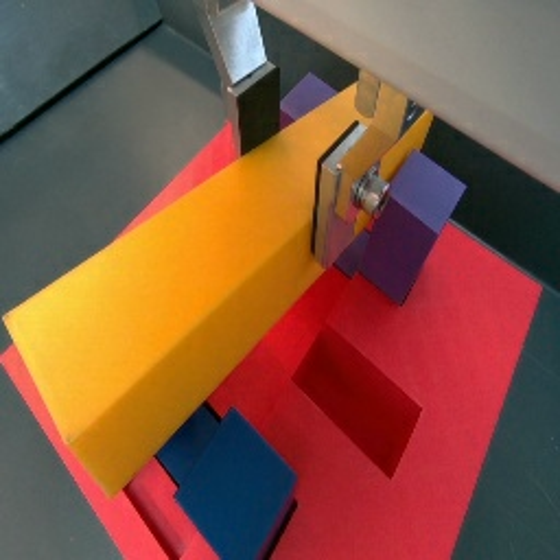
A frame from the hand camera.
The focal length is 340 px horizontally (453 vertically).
By my estimate, the surface at (75,108) is 36.5 centimetres from the camera.
Looking at the surface at (191,95) and the surface at (488,283), the one further back is the surface at (191,95).
The depth offset of the surface at (342,442) relative to the surface at (117,449) is 8.0 centimetres.
Between the surface at (62,211) and the surface at (25,394), the one that lies farther from the camera is the surface at (62,211).
Between the surface at (191,95) and the surface at (488,283), the distance is 31.6 centimetres.
The distance of the surface at (342,442) from the surface at (25,394) is about 17.0 centimetres.
The distance of the surface at (62,211) from the surface at (75,108) is about 11.2 centimetres.
